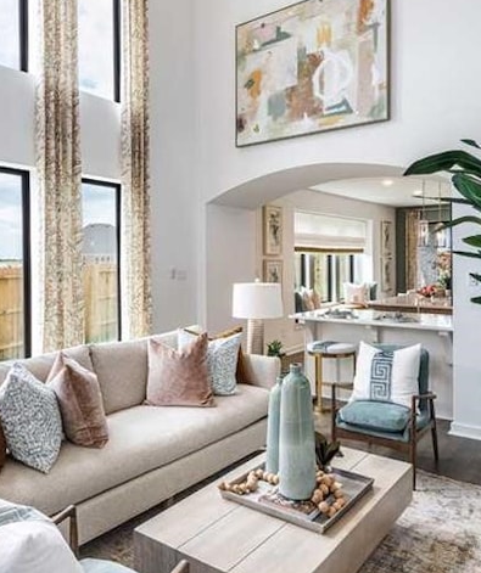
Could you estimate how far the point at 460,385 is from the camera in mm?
4067

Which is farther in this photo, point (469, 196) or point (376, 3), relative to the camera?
point (376, 3)

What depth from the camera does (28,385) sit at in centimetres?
270

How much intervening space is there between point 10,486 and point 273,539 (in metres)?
1.27

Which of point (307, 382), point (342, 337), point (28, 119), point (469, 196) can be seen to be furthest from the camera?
point (342, 337)

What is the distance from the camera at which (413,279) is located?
11053mm

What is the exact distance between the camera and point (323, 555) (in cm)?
185

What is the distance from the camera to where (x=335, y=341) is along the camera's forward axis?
5.09 m

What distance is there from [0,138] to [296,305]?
4931 millimetres

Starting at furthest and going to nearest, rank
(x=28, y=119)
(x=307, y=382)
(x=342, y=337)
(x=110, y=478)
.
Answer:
(x=342, y=337) > (x=28, y=119) > (x=110, y=478) > (x=307, y=382)

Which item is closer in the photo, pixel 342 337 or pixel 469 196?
pixel 469 196

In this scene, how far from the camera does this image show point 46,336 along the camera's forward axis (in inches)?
168

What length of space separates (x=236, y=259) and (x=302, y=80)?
2329mm

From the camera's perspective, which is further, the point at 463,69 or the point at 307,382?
the point at 463,69

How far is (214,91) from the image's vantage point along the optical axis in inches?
221

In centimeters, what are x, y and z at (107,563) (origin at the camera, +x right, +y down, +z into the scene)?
(-45, 95, 176)

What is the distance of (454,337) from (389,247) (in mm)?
7223

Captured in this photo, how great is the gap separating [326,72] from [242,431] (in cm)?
340

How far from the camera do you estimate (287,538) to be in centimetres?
196

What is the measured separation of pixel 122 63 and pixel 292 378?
13.7ft

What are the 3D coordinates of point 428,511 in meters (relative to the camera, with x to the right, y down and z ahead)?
(1.11, 1.33, 2.84)

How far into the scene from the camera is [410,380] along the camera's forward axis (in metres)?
3.36

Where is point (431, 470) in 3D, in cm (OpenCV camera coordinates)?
(137, 131, 341)
